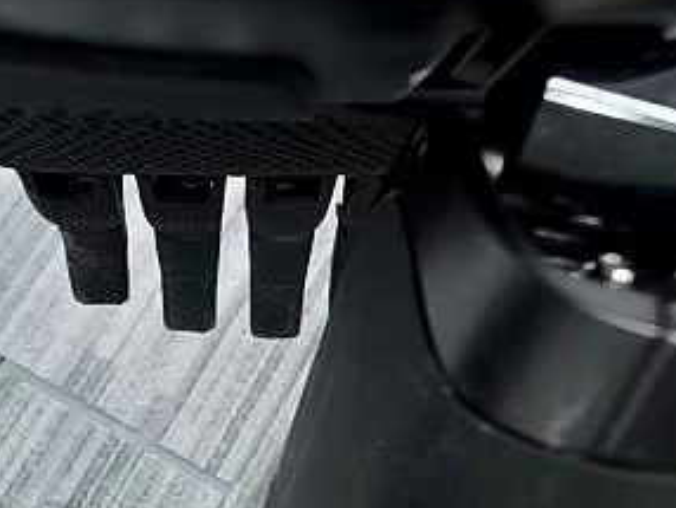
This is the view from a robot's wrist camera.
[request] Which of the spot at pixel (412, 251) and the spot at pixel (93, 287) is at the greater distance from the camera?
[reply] The spot at pixel (93, 287)
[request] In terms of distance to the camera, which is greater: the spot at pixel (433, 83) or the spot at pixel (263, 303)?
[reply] The spot at pixel (263, 303)
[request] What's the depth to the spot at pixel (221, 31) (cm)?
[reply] 5.4 cm
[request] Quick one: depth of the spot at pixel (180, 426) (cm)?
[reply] 57.5 cm
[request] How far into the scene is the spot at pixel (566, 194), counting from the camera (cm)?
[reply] 6.4 cm
